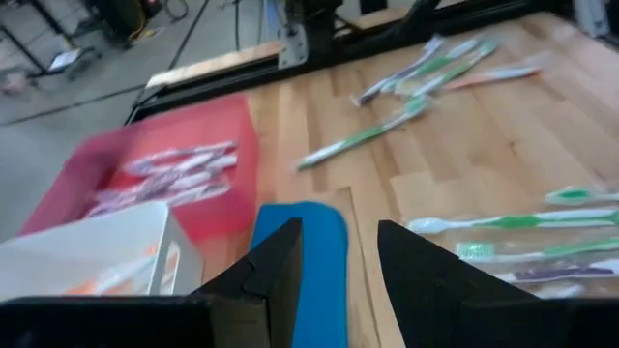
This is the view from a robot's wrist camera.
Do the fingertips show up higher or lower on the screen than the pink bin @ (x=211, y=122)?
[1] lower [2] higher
1
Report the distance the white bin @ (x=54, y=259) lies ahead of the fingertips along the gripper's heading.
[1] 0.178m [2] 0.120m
1
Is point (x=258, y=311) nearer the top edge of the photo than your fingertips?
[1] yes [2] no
2
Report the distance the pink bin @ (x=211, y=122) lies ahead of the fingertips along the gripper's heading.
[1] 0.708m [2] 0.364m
2
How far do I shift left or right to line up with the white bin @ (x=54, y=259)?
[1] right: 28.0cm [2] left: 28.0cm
2
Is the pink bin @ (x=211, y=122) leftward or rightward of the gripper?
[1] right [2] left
2
